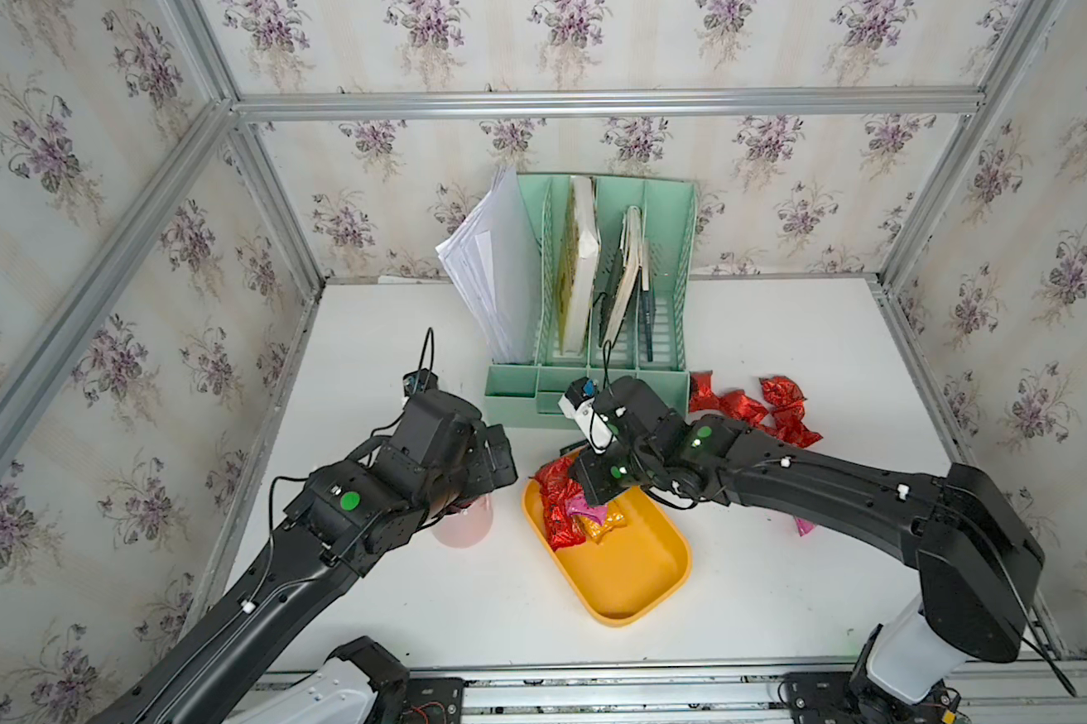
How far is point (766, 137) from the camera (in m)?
1.062
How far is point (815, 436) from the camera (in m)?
0.967
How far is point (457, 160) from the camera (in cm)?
107.6
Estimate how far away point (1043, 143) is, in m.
0.868
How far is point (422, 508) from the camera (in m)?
0.518
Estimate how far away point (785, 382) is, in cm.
102.9
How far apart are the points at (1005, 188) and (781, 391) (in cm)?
47.8
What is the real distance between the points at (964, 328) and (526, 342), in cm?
77.4
